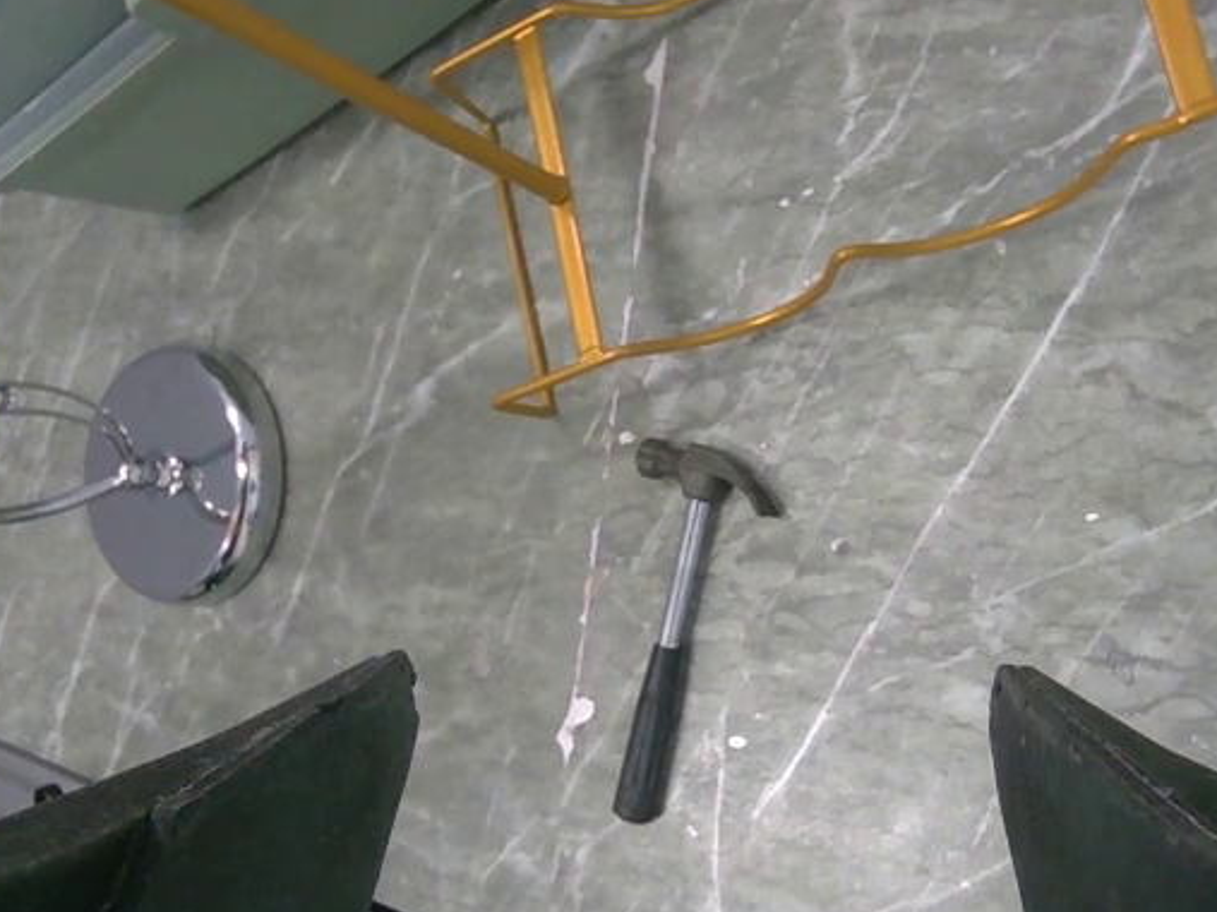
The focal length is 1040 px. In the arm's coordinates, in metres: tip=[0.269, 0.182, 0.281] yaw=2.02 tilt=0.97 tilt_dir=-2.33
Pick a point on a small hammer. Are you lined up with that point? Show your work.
Small hammer: pixel (692, 466)
Going straight down, the gripper lands at: (1057, 612)
Gap right in the image ≈ -0.144 m
Gap up in the image ≈ 0.058 m
Image right, in the arm's axes = (cos(yaw), sin(yaw)) = (cos(2.02), sin(2.02)) = (-0.434, 0.901)
Image up, in the arm's axes = (-sin(yaw), cos(yaw)) = (-0.901, -0.434)
Move = gap right × image right + gap up × image up = -0.144 × (-0.434, 0.901) + 0.058 × (-0.901, -0.434) = (0.010, -0.155) m
New position = tip + move = (0.269, 0.182) + (0.010, -0.155) = (0.279, 0.027) m
Length of the move = √(0.010² + (-0.155)²) = 0.155 m
Lined up (within 0.02 m)? 0.155 ≥ 0.02, so no
